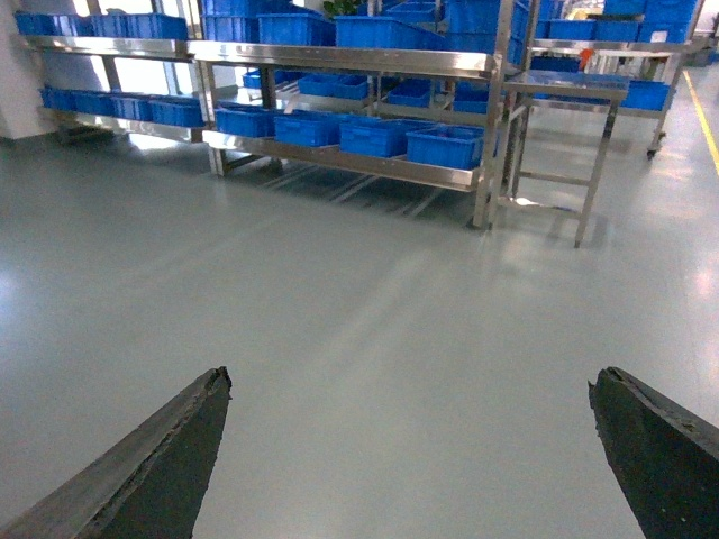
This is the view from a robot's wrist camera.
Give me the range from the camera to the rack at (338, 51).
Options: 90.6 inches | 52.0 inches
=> 90.6 inches
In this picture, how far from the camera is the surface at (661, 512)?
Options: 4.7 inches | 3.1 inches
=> 3.1 inches
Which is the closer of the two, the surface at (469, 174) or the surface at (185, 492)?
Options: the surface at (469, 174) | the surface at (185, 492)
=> the surface at (185, 492)
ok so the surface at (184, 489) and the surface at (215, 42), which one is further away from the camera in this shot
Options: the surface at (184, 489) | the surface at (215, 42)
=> the surface at (215, 42)
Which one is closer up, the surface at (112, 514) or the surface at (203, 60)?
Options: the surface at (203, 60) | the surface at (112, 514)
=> the surface at (112, 514)
